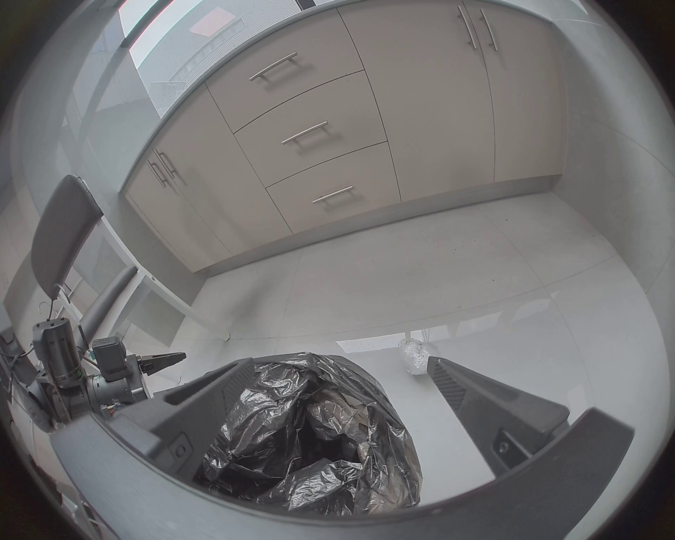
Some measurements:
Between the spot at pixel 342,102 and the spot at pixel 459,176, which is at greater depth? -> the spot at pixel 459,176
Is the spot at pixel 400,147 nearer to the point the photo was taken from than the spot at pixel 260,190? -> yes
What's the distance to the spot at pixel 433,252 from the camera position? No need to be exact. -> ~0.56 meters
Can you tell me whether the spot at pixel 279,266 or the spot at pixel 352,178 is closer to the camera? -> the spot at pixel 352,178
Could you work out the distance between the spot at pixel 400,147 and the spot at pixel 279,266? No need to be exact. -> ~0.70 meters
